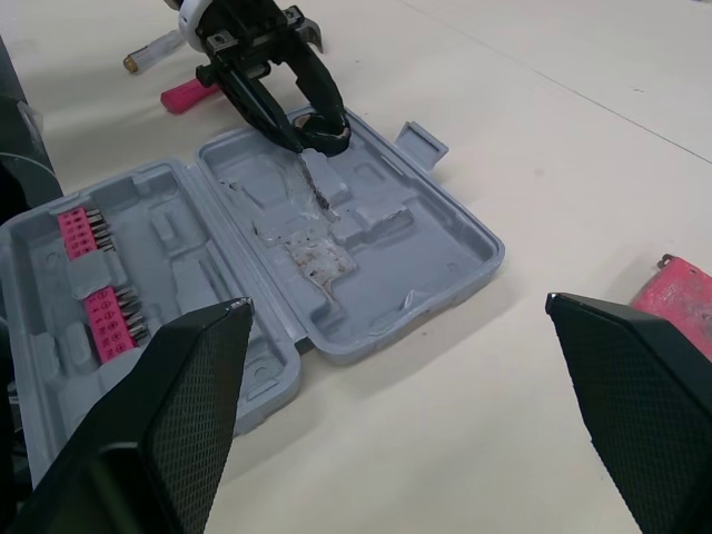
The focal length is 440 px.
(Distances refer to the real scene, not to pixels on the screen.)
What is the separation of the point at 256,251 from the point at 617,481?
209 mm

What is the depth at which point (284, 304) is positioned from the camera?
8.94 inches

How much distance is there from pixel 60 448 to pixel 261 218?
0.524 feet

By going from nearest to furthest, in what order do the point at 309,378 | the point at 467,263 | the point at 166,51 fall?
1. the point at 309,378
2. the point at 467,263
3. the point at 166,51

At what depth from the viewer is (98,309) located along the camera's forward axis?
232mm

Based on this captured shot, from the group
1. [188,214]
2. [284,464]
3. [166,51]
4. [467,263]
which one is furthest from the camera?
[166,51]

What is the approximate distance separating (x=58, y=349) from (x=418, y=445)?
7.37 inches

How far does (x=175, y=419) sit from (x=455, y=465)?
0.160 m

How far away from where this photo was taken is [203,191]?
28.9cm

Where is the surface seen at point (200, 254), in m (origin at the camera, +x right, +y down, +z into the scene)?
(-0.094, -0.010, 0.260)

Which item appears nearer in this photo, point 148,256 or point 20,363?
point 20,363

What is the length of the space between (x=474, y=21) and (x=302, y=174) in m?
0.305

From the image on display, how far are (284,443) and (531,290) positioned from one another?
0.507ft

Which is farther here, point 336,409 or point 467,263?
point 467,263

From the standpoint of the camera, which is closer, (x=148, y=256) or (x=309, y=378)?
(x=309, y=378)

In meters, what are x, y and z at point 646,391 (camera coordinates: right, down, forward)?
(0.045, 0.019, 0.068)

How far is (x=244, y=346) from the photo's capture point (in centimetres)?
9.6

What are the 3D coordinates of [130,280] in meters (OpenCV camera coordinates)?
(-0.133, 0.005, 0.253)

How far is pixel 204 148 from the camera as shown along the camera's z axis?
0.313 m

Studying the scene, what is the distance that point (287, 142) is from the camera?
308mm

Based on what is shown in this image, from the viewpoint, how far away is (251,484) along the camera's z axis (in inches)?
7.49

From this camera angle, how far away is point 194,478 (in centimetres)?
6.8

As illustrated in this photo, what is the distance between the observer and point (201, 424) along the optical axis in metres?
0.072
